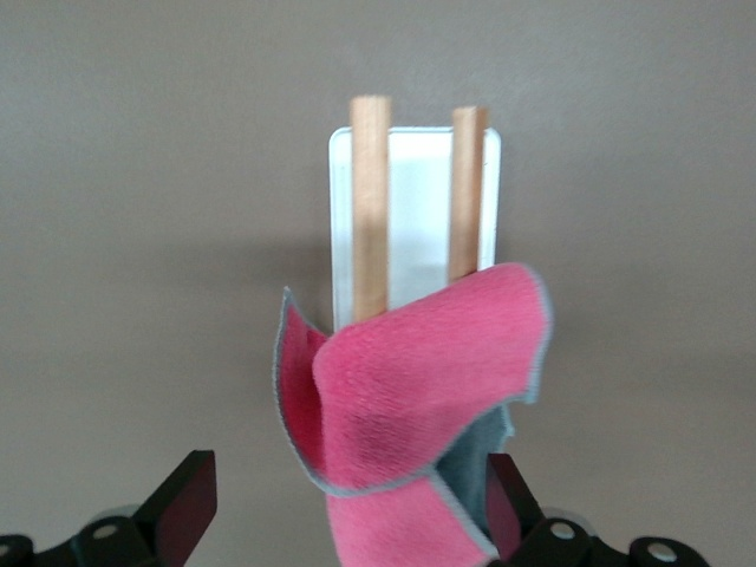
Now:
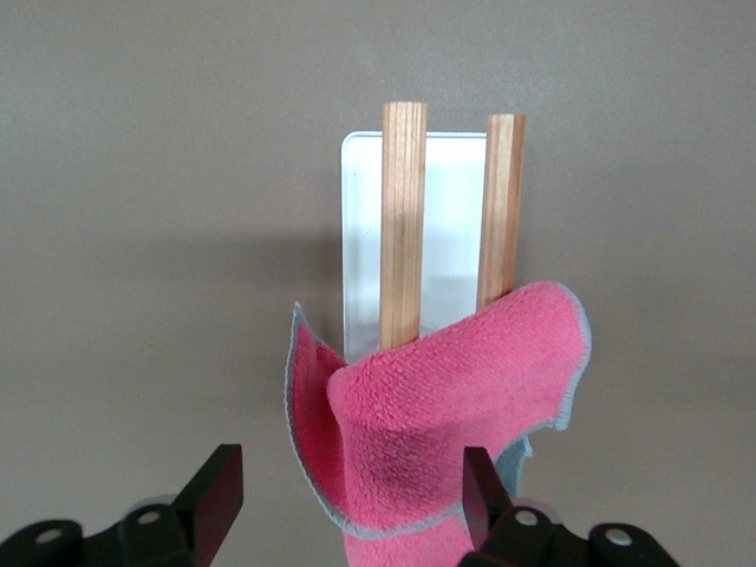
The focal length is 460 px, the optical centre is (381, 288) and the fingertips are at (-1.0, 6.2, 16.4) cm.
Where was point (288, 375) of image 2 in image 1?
[277, 353]
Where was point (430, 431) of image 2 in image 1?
[398, 397]
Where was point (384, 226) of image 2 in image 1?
[354, 210]
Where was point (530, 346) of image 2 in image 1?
[492, 320]
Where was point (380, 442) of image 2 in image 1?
[352, 406]
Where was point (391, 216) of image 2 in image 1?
[359, 200]
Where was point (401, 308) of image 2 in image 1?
[369, 284]
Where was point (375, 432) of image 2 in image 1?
[347, 397]
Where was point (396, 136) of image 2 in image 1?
[362, 127]
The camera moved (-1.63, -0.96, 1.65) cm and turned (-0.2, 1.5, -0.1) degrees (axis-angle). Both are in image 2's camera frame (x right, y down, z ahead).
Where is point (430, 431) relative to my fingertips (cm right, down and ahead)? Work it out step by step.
In image 1: (398, 397)
Lens distortion: small
With the camera's turn undone = (398, 397) rotated by (0.2, -1.5, 0.1) degrees = (386, 395)
Parallax in x = 386 - 430 = -44 px
Pixels from centre = 386 - 381 = 5 px
Depth = (focal length * move right - pixels from centre * move ahead) / parallax = (460 * (-1.63) - 5 * 1.65) / (-44) = (-749.8 - 8.25) / (-44) = -758.05 / (-44) = 17.2 cm
Right of the camera = (x - centre x) * depth / focal length = (430 - 381) * 17.2 / 460 = 1.8 cm
Down from the camera = (y - centre y) * depth / focal length = (431 - 288) * 17.2 / 460 = 5.3 cm
Offset = (right, down, depth) - fingertips = (1.8, 5.3, 17.2) - (-1.0, 6.2, 16.4) = (2.8, -0.9, 0.8) cm
Between the fingers? maybe
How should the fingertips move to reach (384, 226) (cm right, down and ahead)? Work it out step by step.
In image 1: (354, 210)
Lens distortion: small
With the camera's turn undone = (354, 210) rotated by (0.2, -1.5, 0.1) degrees = (342, 208)
Parallax in x = 342 - 384 = -42 px
Pixels from centre = 342 - 381 = -39 px
Depth = (focal length * move right - pixels from centre * move ahead) / parallax = (460 * (-1.63) - (-39) * 1.65) / (-42) = (-749.8 - (-64.35)) / (-42) = -685.45 / (-42) = 16.3 cm
Right of the camera = (x - centre x) * depth / focal length = (384 - 381) * 16.3 / 460 = 0.1 cm
Down from the camera = (y - centre y) * depth / focal length = (226 - 288) * 16.3 / 460 = -2.2 cm
Offset = (right, down, depth) - fingertips = (0.1, -2.2, 16.3) - (-1.0, 6.2, 16.4) = (1.1, -8.4, -0.1) cm
Between the fingers? no
